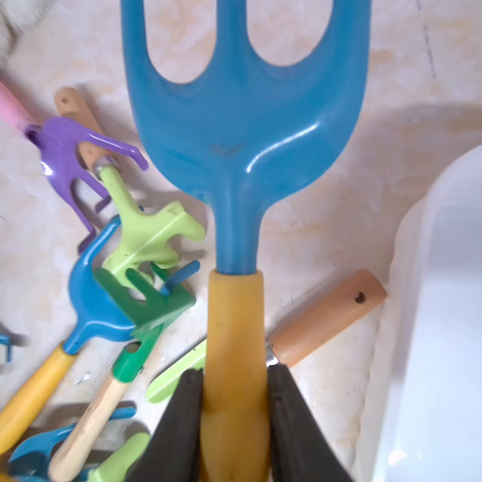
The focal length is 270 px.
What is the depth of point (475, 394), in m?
0.173
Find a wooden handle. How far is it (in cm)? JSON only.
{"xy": [356, 296], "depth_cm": 17.5}
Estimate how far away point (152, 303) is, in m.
0.178
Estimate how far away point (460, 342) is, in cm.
17.7
